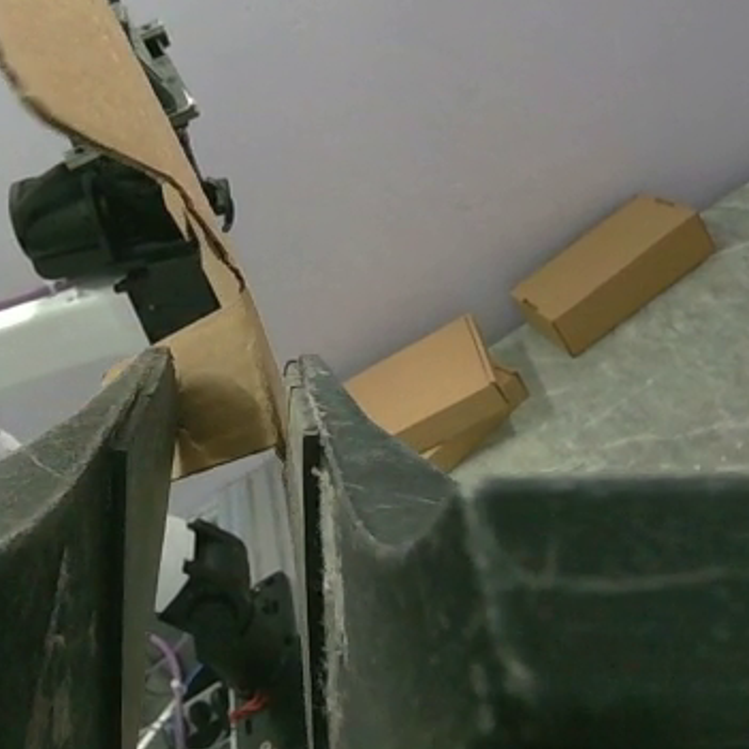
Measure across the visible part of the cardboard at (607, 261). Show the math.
Real size ≈ 10.0 cm
Endpoints: (587, 233), (642, 307)
Size in the image = √((642 − 587)² + (307 − 233)²) = 92 px
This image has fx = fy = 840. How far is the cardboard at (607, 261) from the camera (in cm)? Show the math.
Depth = focal length × real size / size in the image = 840 × 10.0 / 92 = 91.3 cm
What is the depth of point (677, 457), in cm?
67.8
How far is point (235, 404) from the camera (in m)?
0.150
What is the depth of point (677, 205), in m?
0.855
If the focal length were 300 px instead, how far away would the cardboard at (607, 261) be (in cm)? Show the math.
Depth = focal length × real size / size in the image = 300 × 10.0 / 92 = 32.6 cm
